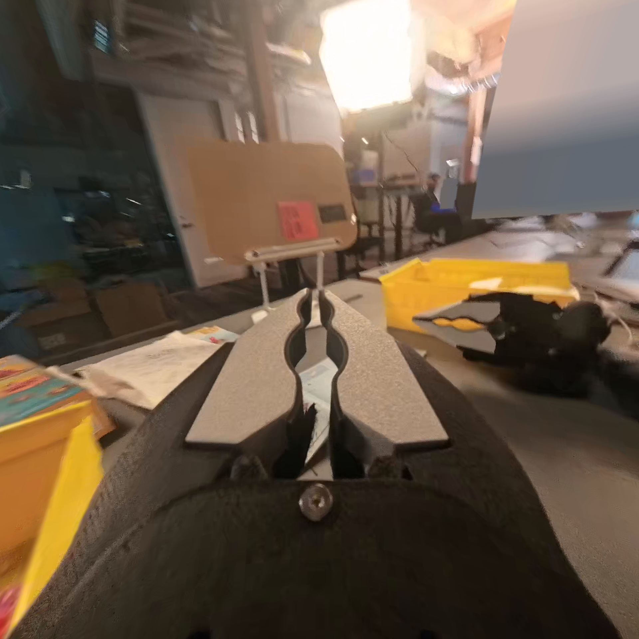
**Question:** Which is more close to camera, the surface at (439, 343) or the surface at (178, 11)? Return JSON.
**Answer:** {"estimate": "surface at (439, 343)"}

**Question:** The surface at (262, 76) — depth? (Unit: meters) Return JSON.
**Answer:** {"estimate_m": 2.58}

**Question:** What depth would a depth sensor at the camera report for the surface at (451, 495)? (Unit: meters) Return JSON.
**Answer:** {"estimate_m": 0.05}

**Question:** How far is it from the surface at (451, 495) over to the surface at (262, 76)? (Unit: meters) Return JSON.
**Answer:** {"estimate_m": 3.51}

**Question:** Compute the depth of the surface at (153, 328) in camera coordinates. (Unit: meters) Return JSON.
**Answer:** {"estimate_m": 2.61}

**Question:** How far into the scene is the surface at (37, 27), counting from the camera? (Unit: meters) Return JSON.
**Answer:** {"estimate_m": 2.63}

